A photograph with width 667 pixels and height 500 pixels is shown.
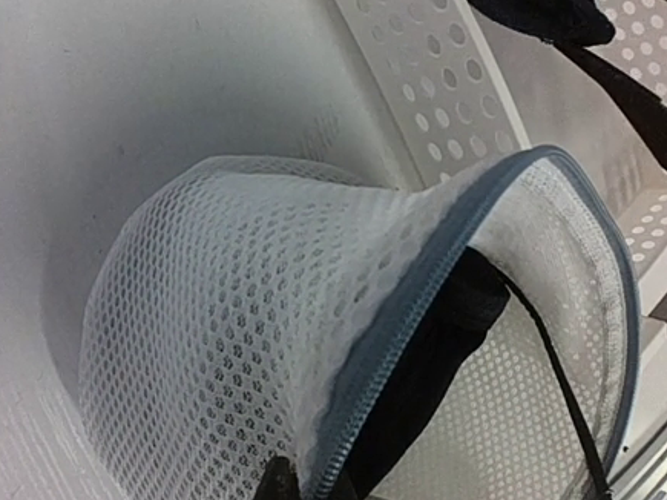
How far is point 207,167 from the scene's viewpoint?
0.211m

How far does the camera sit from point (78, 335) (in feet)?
0.629

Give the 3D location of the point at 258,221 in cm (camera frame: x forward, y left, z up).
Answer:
(13.0, 1.9, 0.7)

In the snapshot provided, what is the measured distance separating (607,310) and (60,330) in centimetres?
20.3

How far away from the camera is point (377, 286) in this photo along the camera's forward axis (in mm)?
86

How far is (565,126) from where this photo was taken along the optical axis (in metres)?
0.307

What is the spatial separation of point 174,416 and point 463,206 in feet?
0.320

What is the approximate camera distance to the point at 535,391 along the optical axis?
191 mm

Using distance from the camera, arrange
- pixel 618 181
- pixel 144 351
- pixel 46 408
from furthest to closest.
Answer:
pixel 618 181, pixel 46 408, pixel 144 351

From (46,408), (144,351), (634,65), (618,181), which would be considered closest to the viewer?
(144,351)

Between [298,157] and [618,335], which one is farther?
[298,157]

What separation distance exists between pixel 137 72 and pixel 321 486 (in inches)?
7.11

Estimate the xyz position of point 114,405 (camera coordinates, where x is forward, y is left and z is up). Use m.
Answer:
(0.165, 0.075, -0.055)

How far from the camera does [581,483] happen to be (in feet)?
0.580

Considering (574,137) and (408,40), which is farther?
(574,137)

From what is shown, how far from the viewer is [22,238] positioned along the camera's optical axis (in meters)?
0.181

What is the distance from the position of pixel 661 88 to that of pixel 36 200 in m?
0.371

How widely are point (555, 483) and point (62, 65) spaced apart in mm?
258

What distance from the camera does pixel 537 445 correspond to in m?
0.189

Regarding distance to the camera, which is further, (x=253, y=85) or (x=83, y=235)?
(x=253, y=85)

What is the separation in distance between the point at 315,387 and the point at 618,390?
14.1 cm

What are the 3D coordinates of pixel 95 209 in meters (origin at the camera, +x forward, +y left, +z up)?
(0.193, 0.094, 0.015)

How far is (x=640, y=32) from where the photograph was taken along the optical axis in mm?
287
